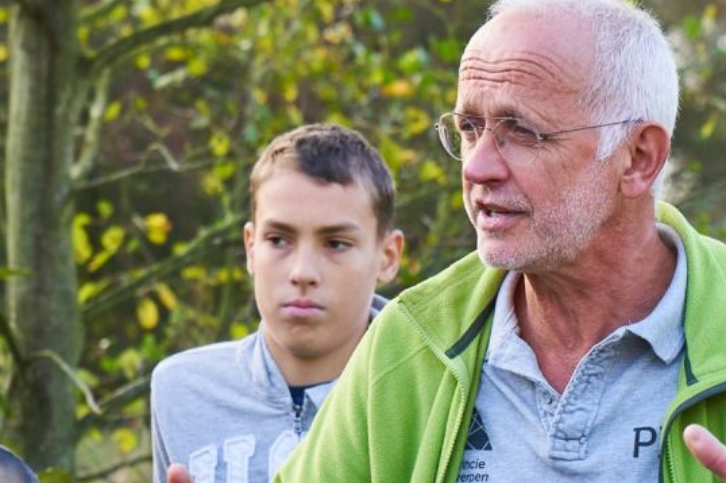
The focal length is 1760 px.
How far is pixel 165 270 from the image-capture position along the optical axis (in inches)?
236

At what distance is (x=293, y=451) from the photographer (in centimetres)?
365

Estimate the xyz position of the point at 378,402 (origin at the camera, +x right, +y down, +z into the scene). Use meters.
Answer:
(0.03, 0.30, 3.28)

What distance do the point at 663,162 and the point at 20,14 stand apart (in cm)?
304

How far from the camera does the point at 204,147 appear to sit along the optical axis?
6883 millimetres

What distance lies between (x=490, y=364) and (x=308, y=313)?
109cm

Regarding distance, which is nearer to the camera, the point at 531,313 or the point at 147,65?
the point at 531,313

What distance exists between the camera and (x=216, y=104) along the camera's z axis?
6862 millimetres

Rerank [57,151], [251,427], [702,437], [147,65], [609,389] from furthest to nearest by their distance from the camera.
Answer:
[147,65] → [57,151] → [251,427] → [609,389] → [702,437]

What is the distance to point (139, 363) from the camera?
6.03 m

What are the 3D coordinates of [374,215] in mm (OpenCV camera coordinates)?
(30, -66, 4474)

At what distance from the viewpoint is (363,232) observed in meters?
4.43

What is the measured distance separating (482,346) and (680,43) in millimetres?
7427

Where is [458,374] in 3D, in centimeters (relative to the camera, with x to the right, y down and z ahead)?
(17, 24, 320)

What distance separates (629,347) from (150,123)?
3.42 m

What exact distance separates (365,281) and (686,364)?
1.45 metres

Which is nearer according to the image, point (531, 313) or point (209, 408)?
point (531, 313)

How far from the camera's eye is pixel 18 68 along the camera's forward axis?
5867 mm

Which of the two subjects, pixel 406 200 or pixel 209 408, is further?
pixel 406 200

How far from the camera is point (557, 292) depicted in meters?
3.27

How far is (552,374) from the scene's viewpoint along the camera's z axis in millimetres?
3202

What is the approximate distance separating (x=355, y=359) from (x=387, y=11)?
370 cm

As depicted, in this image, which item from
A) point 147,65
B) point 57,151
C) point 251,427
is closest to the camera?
point 251,427
